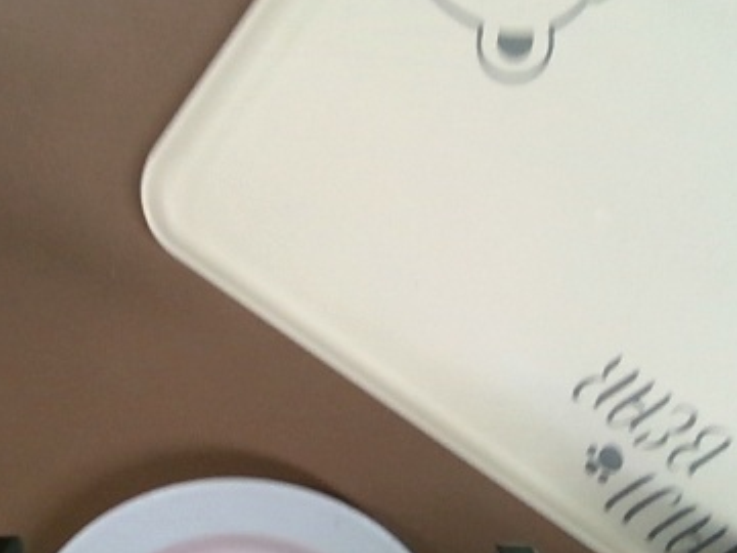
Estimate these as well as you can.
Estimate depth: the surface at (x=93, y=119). Roughly 0.363 metres
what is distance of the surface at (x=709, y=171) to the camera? Roughly 0.386 metres
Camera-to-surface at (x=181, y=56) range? Roughly 0.362 metres
